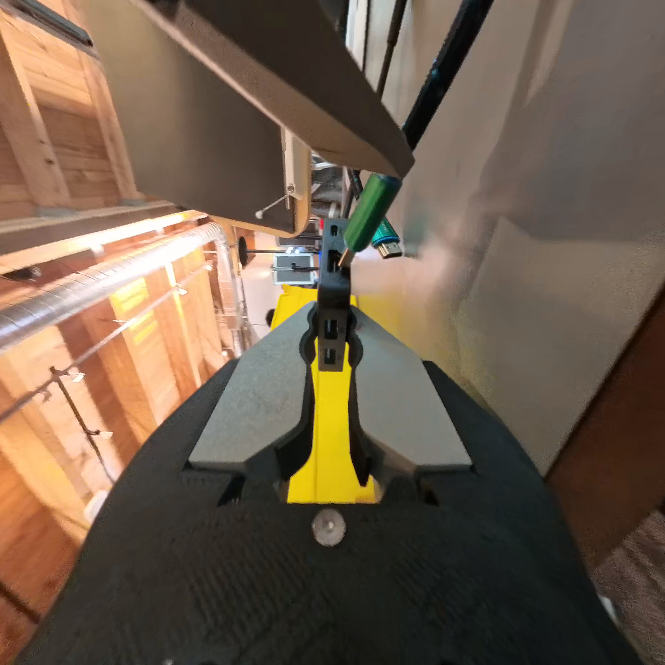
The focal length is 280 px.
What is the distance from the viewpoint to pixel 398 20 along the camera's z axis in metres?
0.169

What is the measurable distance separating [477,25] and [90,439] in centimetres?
432.3

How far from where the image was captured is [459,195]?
10.3 cm

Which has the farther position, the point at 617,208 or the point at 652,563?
the point at 652,563

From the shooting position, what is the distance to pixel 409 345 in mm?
158

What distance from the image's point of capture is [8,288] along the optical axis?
7.549 feet

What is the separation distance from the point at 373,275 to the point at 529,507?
0.760 feet

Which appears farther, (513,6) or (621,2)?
(513,6)

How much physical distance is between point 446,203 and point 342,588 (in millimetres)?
124

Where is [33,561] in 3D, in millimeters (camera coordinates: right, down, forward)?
(-2790, 2137, 2606)

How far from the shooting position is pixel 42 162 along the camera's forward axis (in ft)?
7.980

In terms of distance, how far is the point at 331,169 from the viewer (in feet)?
5.714

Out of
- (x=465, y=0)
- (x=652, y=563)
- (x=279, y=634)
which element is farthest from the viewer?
(x=652, y=563)

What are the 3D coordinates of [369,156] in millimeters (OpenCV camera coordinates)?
(10, -45, 72)

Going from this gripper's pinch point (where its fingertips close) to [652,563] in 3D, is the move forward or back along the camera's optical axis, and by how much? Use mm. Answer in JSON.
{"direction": "forward", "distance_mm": 518}

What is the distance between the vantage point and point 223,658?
3.7 centimetres

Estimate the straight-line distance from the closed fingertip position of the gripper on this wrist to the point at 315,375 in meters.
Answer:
0.118

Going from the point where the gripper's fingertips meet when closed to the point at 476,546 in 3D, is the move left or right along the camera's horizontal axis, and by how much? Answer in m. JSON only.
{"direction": "right", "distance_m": 0.025}

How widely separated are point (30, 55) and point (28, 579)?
477.8 cm

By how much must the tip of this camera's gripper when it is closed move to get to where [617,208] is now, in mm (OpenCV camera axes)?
(49, -7, -105)

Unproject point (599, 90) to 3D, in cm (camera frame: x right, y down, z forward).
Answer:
(4.9, -4.4, 5.1)

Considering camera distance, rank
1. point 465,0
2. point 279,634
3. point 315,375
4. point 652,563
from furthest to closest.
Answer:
point 652,563 > point 315,375 > point 465,0 > point 279,634

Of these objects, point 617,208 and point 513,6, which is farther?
point 513,6

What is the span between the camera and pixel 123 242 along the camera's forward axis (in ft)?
11.117

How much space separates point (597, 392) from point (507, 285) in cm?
3.4

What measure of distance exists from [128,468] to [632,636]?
127.6cm

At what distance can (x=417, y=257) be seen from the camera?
147mm
